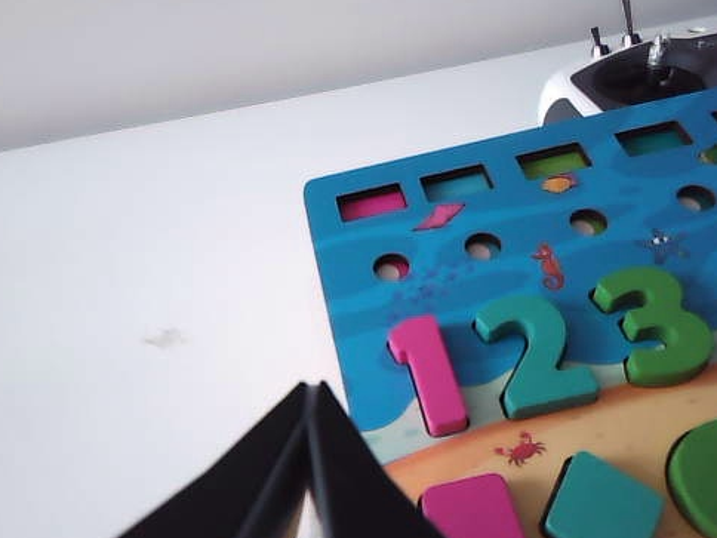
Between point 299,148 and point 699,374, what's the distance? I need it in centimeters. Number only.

29

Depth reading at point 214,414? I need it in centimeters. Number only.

26

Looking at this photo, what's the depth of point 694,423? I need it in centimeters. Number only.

19

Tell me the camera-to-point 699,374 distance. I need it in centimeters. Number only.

20

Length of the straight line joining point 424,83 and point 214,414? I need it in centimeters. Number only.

33

